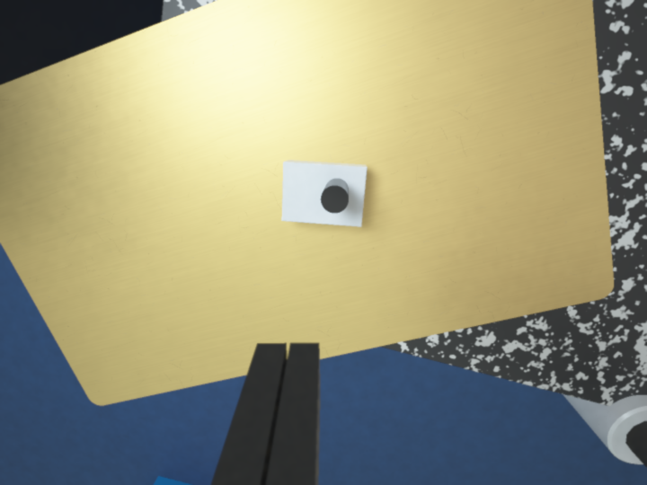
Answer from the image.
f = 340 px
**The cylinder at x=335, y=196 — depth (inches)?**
about 11.4 inches

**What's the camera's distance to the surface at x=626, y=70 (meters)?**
about 0.328 meters

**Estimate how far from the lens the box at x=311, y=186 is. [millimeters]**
about 346 millimeters

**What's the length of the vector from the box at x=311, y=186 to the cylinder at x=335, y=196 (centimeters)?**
about 6.2 centimeters

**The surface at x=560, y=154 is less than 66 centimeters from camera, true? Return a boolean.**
true

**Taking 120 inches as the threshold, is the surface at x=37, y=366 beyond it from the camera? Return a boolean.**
false

